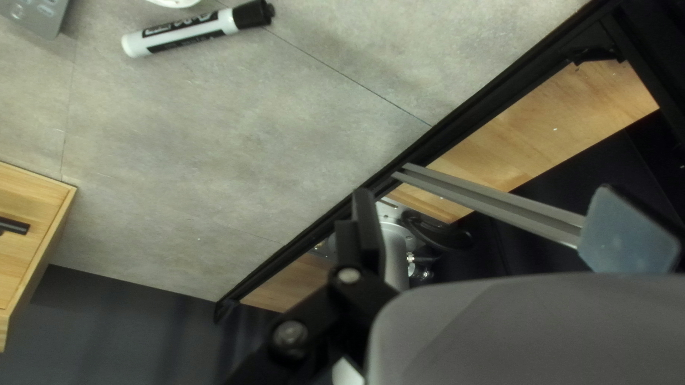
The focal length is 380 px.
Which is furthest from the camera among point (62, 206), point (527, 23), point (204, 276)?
point (204, 276)

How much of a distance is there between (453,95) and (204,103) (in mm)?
227

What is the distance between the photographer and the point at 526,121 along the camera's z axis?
36.2 centimetres

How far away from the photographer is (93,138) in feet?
1.322

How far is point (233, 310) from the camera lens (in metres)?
0.809

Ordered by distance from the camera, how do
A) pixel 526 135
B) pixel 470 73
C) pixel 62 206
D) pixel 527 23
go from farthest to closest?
pixel 62 206
pixel 526 135
pixel 470 73
pixel 527 23

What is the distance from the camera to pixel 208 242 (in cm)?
58.4

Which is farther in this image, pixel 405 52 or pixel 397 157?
pixel 397 157

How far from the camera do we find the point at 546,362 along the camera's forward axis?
6.5 cm

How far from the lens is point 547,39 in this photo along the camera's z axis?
0.939 ft

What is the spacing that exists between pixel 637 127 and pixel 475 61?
17.9 cm

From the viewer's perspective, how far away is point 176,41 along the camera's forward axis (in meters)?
0.286

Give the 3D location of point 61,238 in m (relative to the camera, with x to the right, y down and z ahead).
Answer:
(-0.424, 0.066, 0.586)

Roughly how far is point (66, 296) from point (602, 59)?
0.809 metres

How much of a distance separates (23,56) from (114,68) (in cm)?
7.5

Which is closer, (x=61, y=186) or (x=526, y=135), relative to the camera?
(x=526, y=135)

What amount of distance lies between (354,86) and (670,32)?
0.693 feet

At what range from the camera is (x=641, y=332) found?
0.070m

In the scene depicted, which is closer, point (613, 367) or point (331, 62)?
point (613, 367)

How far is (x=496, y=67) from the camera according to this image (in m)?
0.313

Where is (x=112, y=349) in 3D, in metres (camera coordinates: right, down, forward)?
(-0.395, 0.269, 0.669)

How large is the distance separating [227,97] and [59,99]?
0.162 metres

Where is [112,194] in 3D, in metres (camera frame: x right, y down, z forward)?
(-0.288, -0.001, 0.488)
